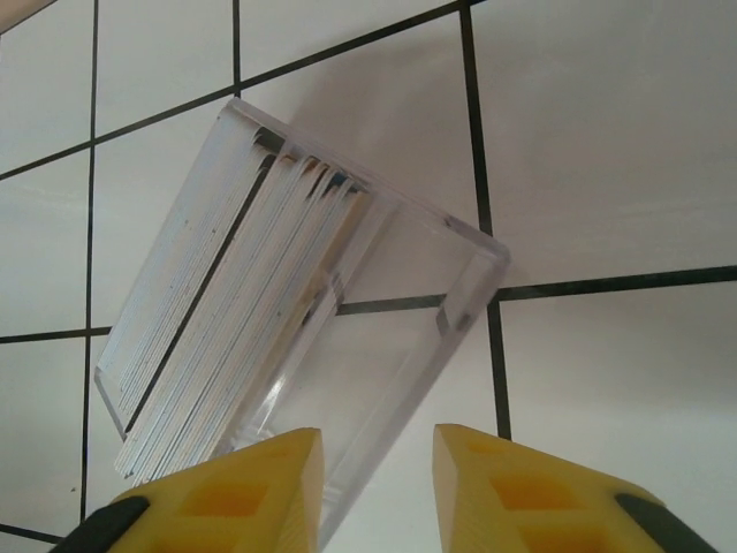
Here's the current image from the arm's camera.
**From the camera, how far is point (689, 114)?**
roughly 4.8 in

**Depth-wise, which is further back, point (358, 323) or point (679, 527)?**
point (358, 323)

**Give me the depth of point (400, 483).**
roughly 5.8 in

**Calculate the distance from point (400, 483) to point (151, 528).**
roughly 4.1 in

